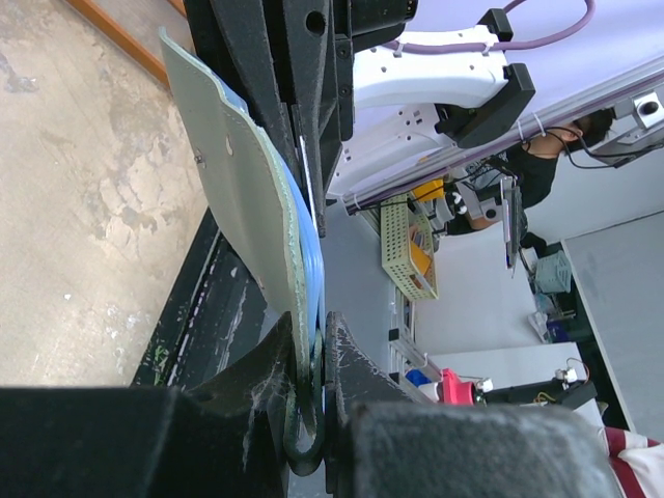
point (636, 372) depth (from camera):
102.1 inches.
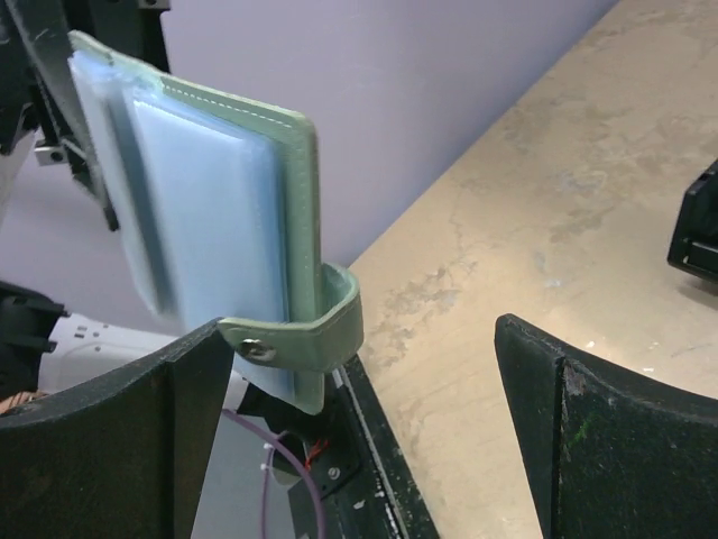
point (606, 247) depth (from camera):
18.2 inches.
